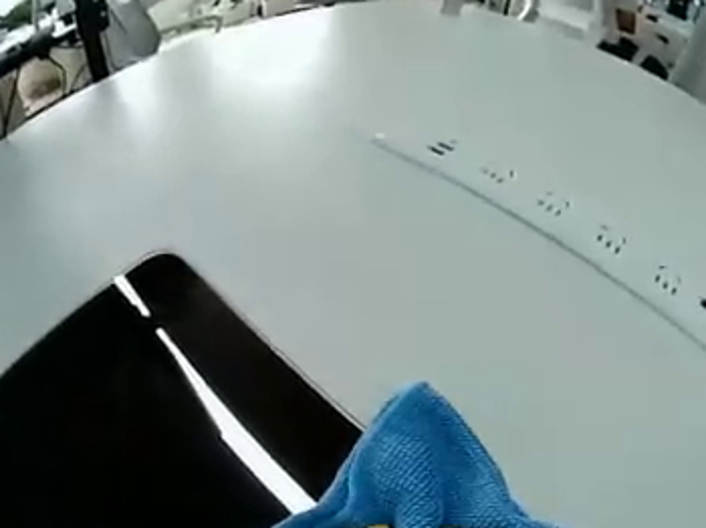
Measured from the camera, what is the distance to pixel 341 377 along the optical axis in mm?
164

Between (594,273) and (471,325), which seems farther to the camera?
(594,273)

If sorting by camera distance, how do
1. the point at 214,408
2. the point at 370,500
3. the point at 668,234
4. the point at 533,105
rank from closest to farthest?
1. the point at 370,500
2. the point at 214,408
3. the point at 668,234
4. the point at 533,105

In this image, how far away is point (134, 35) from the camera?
1.37m

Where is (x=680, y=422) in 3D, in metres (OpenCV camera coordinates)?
(0.150, 0.066, 0.142)

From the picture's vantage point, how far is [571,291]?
0.650 feet

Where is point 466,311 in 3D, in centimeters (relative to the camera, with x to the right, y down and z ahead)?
(5.2, 2.1, 18.9)

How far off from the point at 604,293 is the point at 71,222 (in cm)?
33.7

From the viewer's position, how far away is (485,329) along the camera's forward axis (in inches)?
7.14

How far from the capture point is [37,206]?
0.897 feet

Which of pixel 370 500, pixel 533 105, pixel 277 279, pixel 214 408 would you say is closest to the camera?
pixel 370 500

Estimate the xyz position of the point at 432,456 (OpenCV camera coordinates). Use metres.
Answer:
(0.023, 0.055, 0.112)

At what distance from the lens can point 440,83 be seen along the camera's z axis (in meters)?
0.39

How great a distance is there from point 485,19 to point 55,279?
784 millimetres

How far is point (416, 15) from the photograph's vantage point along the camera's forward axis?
0.66 meters

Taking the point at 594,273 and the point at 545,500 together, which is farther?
the point at 594,273

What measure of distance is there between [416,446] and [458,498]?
0.02 metres

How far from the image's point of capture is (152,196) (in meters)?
0.26

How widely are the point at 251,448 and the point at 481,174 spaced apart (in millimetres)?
218

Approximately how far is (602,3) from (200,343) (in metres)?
2.02

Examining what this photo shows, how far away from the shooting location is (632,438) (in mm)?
140

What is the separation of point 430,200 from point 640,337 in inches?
5.55

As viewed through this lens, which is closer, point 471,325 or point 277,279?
point 471,325
